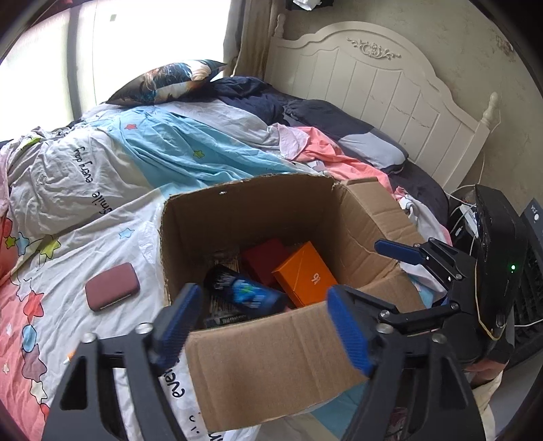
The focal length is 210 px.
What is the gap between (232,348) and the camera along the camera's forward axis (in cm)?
13.2

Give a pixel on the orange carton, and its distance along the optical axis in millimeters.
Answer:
(303, 273), 291 millimeters

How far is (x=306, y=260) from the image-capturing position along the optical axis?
301 millimetres

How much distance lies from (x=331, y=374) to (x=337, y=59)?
136.6cm

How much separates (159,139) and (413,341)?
57.8cm

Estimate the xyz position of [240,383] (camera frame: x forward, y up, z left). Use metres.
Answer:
(0.117, -0.105, 0.016)

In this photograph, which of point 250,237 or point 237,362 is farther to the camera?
point 250,237

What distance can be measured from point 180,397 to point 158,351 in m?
0.231

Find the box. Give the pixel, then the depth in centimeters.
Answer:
(278, 366), 12.8 centimeters

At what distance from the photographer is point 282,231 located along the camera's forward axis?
1.141 feet

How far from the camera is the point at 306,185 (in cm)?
29.1

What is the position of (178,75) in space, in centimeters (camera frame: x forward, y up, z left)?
(48.1, 49.6, 26.8)

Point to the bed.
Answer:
[68,203]

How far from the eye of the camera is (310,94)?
1.110 metres

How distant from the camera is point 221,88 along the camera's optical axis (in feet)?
2.040

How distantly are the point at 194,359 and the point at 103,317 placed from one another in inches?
9.70

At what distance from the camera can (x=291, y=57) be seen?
101.9 cm

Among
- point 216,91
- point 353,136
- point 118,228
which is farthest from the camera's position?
point 353,136

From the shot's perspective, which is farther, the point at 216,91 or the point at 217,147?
the point at 216,91

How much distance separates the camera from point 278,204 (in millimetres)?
302
